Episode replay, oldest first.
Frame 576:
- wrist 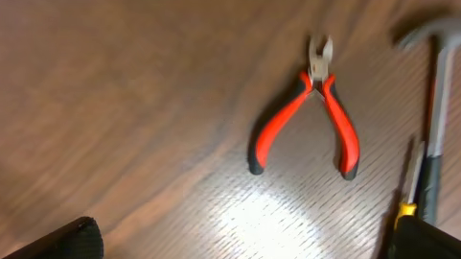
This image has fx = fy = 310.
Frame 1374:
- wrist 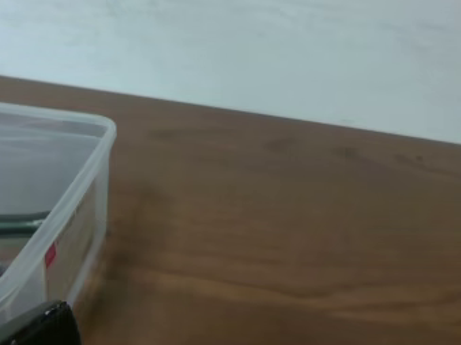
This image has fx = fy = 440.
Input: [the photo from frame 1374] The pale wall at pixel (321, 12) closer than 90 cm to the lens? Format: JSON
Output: {"value": true}
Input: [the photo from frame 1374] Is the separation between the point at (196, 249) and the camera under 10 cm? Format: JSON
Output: {"value": false}
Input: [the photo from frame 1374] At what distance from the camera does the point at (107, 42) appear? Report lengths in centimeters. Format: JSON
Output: {"value_cm": 58.1}
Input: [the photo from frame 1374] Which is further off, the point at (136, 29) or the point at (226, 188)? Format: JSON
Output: {"value": "point at (136, 29)"}
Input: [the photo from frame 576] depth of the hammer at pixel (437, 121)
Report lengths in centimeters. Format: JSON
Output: {"value_cm": 22.6}
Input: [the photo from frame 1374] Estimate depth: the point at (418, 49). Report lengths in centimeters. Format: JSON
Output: {"value_cm": 53.2}
